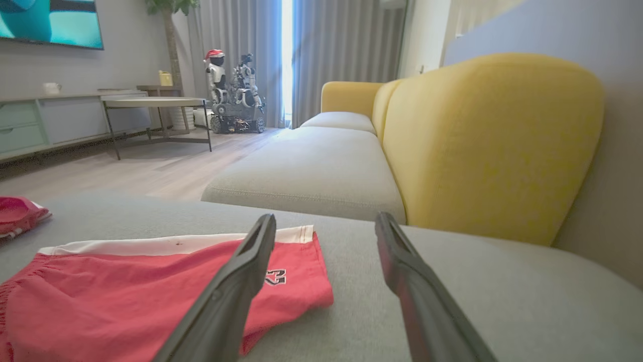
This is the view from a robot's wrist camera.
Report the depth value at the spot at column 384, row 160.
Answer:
I'd say 0.97 m.
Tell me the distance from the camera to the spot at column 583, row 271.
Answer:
About 0.35 m from the camera.
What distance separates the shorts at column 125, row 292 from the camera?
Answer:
Estimated at 0.24 m.
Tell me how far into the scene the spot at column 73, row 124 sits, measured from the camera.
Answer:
It's 1.85 m away.
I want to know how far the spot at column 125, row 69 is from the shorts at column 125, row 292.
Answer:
The distance is about 3.37 m.
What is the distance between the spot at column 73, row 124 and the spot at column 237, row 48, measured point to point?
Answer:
Somewhere around 2.37 m.
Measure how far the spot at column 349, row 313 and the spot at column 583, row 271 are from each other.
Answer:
That's roughly 0.38 m.
